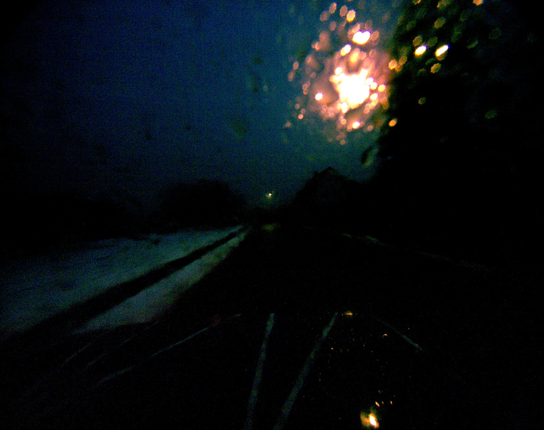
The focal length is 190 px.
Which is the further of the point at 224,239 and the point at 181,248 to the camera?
the point at 224,239

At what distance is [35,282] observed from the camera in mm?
5729

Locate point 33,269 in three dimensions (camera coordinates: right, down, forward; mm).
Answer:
(-11151, 2425, 8878)

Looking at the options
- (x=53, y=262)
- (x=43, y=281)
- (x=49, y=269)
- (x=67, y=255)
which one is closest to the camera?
(x=43, y=281)

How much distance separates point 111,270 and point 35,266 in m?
8.05

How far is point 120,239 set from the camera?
26982 millimetres

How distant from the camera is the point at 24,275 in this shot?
736 cm

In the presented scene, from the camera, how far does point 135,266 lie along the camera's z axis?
19.6 feet

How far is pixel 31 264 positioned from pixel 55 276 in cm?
783

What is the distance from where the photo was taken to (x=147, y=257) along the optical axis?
7548 millimetres

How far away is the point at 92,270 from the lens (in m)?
6.62

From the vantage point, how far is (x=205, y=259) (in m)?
7.02

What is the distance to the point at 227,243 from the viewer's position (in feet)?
37.3

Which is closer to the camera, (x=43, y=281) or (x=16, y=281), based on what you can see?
(x=43, y=281)

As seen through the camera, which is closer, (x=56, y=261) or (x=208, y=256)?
(x=208, y=256)

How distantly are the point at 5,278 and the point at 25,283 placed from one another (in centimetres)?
273

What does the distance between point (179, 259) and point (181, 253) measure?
0.88 m

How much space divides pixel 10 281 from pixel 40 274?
0.83 meters

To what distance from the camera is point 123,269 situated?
574cm

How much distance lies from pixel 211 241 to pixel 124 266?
513cm

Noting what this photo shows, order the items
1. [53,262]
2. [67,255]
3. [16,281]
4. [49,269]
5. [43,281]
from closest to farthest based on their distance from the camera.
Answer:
[43,281]
[16,281]
[49,269]
[53,262]
[67,255]

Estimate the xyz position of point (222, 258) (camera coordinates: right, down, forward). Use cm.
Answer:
(-190, 155, 713)

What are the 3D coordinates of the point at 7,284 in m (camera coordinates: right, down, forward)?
(-8.31, 2.09, 5.98)
